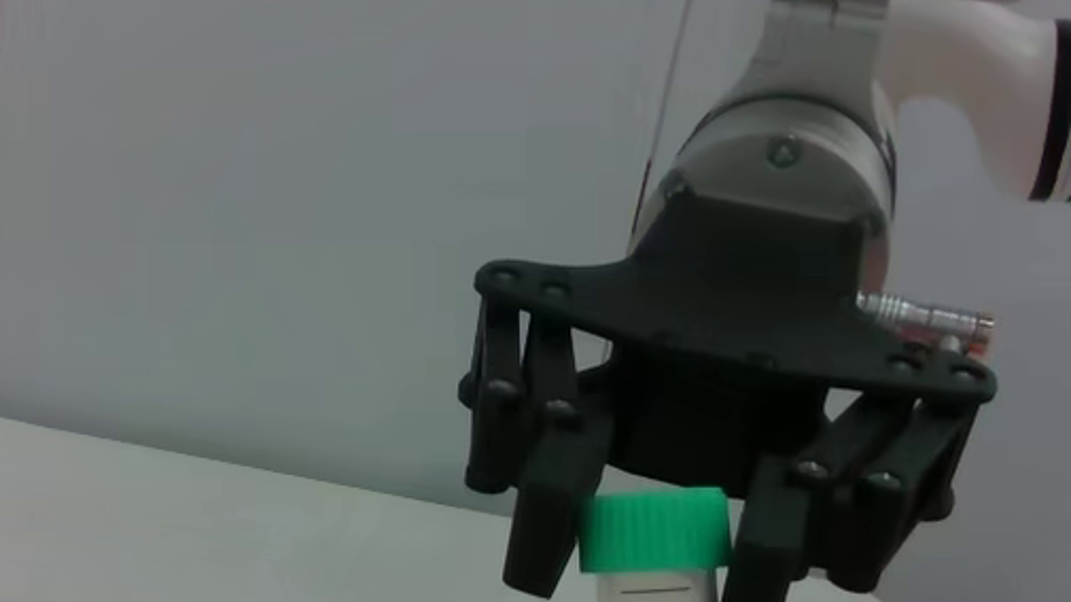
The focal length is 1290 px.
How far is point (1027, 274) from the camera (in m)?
0.746
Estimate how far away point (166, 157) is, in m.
0.773
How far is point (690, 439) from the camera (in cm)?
28.9
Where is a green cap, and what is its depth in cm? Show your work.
Location: (652, 528)
Endpoints: (652, 492), (655, 570)
Size in pixels = √((655 − 652)² + (570 − 492)²) = 78 px
True size ≈ 1.4 cm
Depth = focal length × true size / size in pixels = 1290 × 1.4 / 78 = 23.2 cm
